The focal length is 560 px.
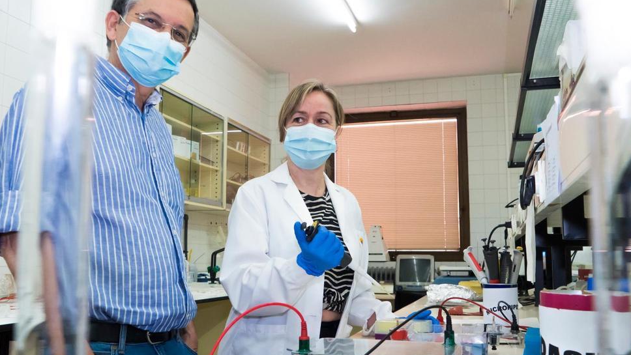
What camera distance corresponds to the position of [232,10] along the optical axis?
3.94m

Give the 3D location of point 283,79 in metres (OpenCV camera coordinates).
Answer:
(-0.30, -0.92, 5.26)

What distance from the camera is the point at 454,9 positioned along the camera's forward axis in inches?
156

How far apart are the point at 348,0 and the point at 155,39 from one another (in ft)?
9.44

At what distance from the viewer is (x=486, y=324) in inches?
57.6

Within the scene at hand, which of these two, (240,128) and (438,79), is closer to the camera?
(240,128)

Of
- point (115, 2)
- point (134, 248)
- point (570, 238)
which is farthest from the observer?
point (570, 238)

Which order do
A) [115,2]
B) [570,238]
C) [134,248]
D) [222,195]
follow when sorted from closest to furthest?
[134,248] < [115,2] < [570,238] < [222,195]

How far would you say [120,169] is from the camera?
3.47 feet

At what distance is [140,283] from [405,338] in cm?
54

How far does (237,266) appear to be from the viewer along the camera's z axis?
4.74 ft

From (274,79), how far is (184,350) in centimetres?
429

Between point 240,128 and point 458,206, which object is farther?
point 458,206

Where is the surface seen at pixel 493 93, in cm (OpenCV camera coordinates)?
(165, -78, 524)

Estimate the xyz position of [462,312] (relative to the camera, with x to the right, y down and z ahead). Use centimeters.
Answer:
(56, 51, 214)

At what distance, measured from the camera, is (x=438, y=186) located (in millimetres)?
5475

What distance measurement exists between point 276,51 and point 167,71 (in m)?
3.58

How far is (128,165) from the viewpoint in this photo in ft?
3.56

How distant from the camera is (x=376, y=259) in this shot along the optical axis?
15.5 feet

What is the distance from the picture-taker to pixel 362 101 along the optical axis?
5.58 meters

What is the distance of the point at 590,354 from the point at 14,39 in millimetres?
2403

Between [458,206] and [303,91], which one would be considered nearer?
[303,91]

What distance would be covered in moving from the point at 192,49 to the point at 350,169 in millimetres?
2365
